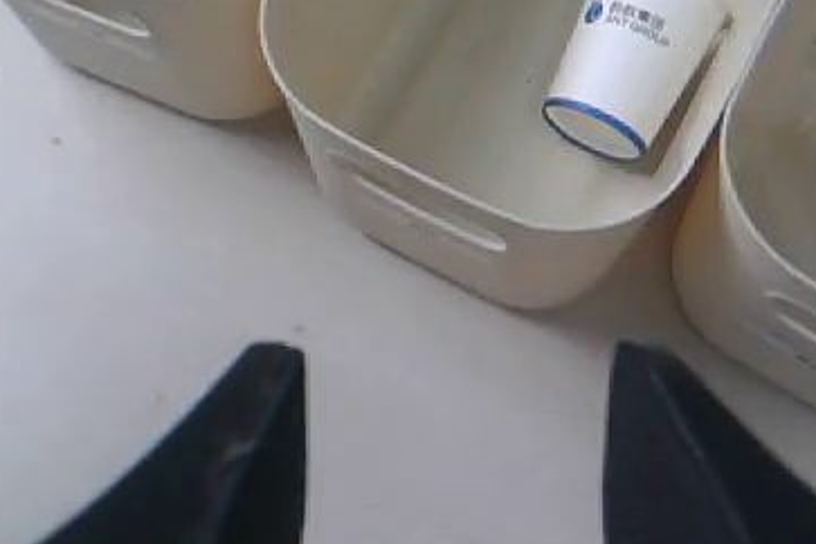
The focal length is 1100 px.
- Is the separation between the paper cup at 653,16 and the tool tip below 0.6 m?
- Yes.
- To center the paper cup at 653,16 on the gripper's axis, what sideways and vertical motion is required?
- 0.090 m to the right, 0.059 m down.
